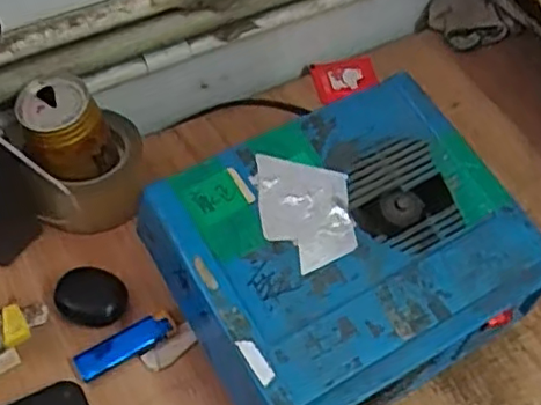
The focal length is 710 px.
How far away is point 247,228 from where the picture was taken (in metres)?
0.477

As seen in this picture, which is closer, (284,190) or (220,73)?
(284,190)

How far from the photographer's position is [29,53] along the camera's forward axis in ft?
1.870

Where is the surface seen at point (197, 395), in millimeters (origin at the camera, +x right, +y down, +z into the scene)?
(-55, 145, 529)

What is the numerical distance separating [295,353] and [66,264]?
0.827ft

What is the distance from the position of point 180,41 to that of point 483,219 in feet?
1.024

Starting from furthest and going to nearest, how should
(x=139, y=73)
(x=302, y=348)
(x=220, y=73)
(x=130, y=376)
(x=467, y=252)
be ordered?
(x=220, y=73)
(x=139, y=73)
(x=130, y=376)
(x=467, y=252)
(x=302, y=348)

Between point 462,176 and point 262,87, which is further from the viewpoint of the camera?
point 262,87

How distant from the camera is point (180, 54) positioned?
0.657 metres

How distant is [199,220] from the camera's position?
477mm

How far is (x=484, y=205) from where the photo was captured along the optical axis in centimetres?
51.2

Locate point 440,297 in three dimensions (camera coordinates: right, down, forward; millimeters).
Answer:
(112, 63, 473)

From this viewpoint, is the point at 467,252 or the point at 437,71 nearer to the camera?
the point at 467,252

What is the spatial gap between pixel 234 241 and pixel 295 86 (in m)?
0.333

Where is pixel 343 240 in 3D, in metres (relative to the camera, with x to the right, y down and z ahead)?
(0.050, 0.026, 0.485)

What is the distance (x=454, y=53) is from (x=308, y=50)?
0.167 metres

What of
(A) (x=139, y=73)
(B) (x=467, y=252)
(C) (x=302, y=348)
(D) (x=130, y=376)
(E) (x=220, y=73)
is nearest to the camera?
(C) (x=302, y=348)

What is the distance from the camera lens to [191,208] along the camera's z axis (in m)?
0.481

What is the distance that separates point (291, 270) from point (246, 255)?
0.104ft

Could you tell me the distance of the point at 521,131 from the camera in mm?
710

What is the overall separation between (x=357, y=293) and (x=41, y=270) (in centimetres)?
28.2

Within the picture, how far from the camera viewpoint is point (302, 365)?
1.440ft

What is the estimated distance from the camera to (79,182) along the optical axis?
591mm
